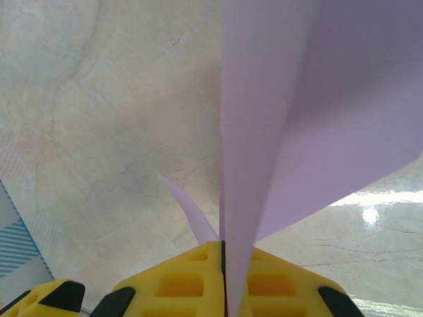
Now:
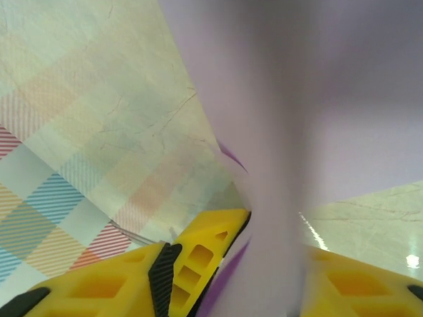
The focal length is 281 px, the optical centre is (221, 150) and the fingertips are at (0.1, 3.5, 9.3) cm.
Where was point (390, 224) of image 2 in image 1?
[364, 266]
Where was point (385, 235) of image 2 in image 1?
[359, 279]
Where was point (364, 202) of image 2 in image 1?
[346, 244]
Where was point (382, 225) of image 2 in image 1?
[357, 268]
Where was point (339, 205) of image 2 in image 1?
[324, 248]
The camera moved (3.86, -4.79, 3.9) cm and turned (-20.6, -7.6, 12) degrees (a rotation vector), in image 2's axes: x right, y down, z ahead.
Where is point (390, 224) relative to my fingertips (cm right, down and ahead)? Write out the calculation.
Match in image 1: (364, 266)
Lens distortion: small
Without the rotation = (364, 266) rotated by (20.6, 7.6, -12) degrees = (415, 128)
Parallax in y = 128 - 224 = -96 px
Pixels from centre = 128 - 150 = -22 px
Depth = (focal length * move down - pixels from centre * move ahead) / parallax = (281 * (-4.79) - (-22) * 3.9) / (-96) = (-1345.99 - (-85.8)) / (-96) = -1260.19 / (-96) = 13.1 cm
Right of the camera = (x - centre x) * depth / focal length = (390 - 221) * 13.1 / 281 = 7.9 cm
Down from the camera = (y - centre y) * depth / focal length = (224 - 150) * 13.1 / 281 = 3.4 cm
Offset = (right, down, depth) - fingertips = (7.9, 3.4, 13.1) - (0.1, 3.5, 9.3) = (7.8, -0.1, 3.8) cm
Between the fingers? no
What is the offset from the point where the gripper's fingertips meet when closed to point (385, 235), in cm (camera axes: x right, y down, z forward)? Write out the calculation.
Match in image 1: (359, 279)
Lens distortion: small
Without the rotation = (359, 279) rotated by (20.6, 7.6, -12) degrees = (410, 142)
Parallax in y = 142 - 235 = -93 px
Pixels from centre = 142 - 150 = -8 px
Depth = (focal length * move down - pixels from centre * move ahead) / parallax = (281 * (-4.79) - (-8) * 3.9) / (-93) = (-1345.99 - (-31.2)) / (-93) = -1314.79 / (-93) = 14.1 cm
Right of the camera = (x - centre x) * depth / focal length = (385 - 221) * 14.1 / 281 = 8.2 cm
Down from the camera = (y - centre y) * depth / focal length = (235 - 150) * 14.1 / 281 = 4.3 cm
Offset = (right, down, depth) - fingertips = (8.2, 4.3, 14.1) - (0.1, 3.5, 9.3) = (8.1, 0.8, 4.8) cm
Between the fingers? no
